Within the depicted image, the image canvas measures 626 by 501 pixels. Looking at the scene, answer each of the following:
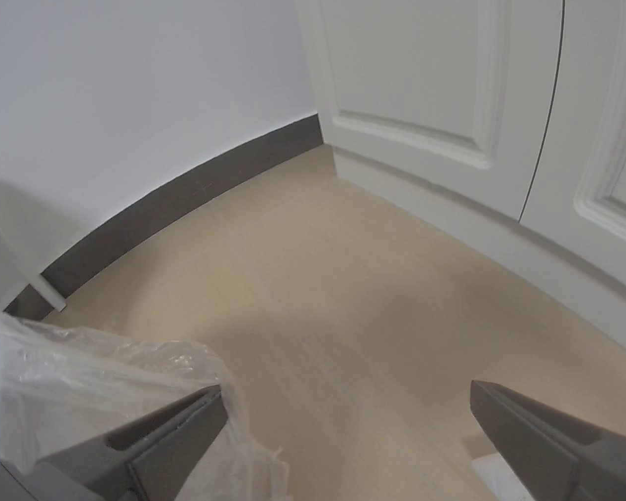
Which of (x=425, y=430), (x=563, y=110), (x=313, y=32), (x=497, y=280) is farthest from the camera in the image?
(x=313, y=32)

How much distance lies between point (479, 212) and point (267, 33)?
617mm

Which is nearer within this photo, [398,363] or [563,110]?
[563,110]

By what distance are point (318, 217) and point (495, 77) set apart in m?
0.356

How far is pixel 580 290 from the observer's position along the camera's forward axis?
0.637ft

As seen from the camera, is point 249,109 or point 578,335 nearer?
point 578,335

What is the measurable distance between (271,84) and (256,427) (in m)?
0.694

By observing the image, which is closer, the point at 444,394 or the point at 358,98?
the point at 444,394

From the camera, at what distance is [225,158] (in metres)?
0.617

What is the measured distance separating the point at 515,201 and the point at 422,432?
10.19 inches

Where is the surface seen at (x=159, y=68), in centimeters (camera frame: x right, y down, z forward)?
(-33.5, -38.0, 43.6)

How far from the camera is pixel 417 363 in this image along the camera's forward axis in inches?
9.52

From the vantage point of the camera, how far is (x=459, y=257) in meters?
0.328

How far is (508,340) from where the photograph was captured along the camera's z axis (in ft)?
0.738

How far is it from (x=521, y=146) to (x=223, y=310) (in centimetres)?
42.4

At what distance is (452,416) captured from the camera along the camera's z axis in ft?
0.631

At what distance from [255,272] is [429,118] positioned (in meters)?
0.332

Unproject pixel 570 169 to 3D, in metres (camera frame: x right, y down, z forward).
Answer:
(0.228, -0.077, 0.154)

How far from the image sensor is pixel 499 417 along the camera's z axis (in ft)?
0.199

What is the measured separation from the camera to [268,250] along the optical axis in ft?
1.455

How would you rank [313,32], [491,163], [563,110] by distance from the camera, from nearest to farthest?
[563,110], [491,163], [313,32]

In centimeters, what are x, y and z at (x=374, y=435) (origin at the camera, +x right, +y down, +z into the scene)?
(5.4, 17.5, 20.2)

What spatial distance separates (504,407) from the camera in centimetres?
5.9
